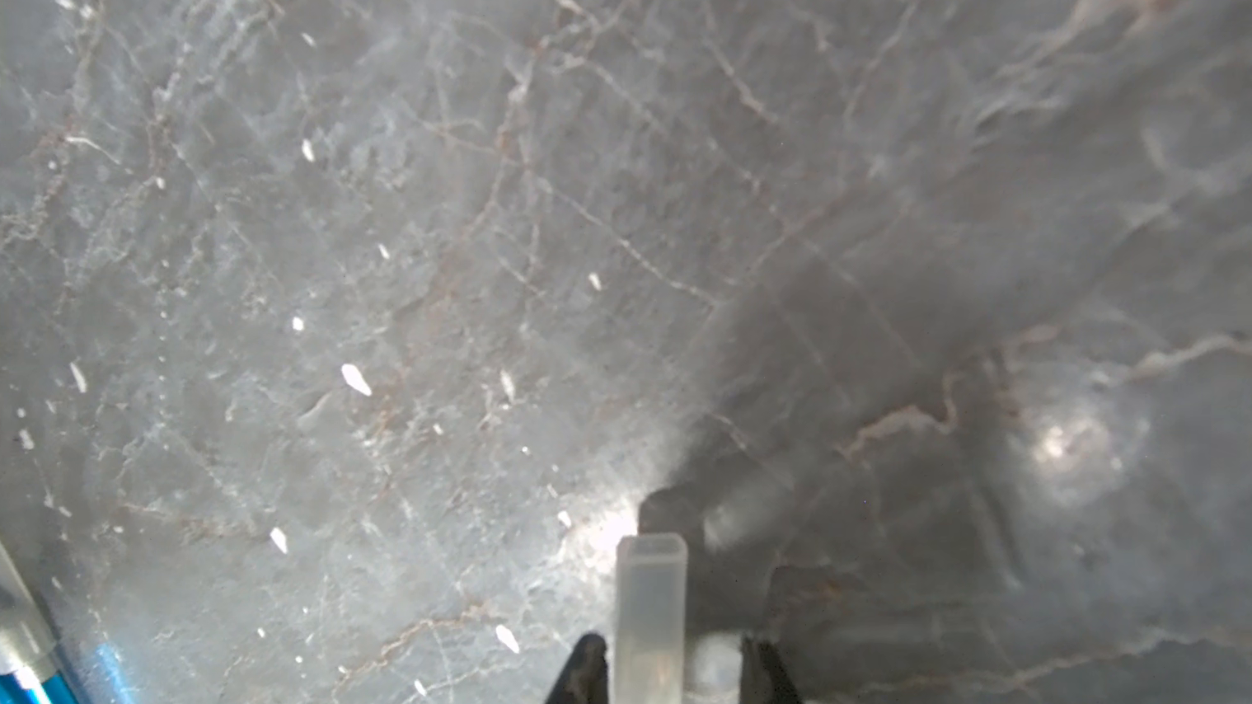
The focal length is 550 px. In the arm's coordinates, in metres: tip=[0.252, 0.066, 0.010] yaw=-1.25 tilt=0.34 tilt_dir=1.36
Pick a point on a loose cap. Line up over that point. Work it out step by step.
Loose cap: pixel (649, 622)
Spot straight below the gripper: (688, 649)
Gap right in the picture ≈ -0.007 m
Gap up in the picture ≈ 0.003 m
Picture right, in the arm's axes = (cos(yaw), sin(yaw)) = (cos(-1.25), sin(-1.25)) = (0.315, -0.949)
Picture up, in the arm's axes = (-sin(yaw), cos(yaw)) = (0.949, 0.315)
Move = gap right × picture right + gap up × picture up = -0.007 × (0.315, -0.949) + 0.003 × (0.949, 0.315) = (0.001, 0.008) m
Target = tip + move = (0.252, 0.066) + (0.001, 0.008) = (0.253, 0.074) m
Length of the move = √(0.001² + 0.008²) = 0.008 m
Lined up before moving (within 0.02 m)? 0.008 < 0.02, so yes
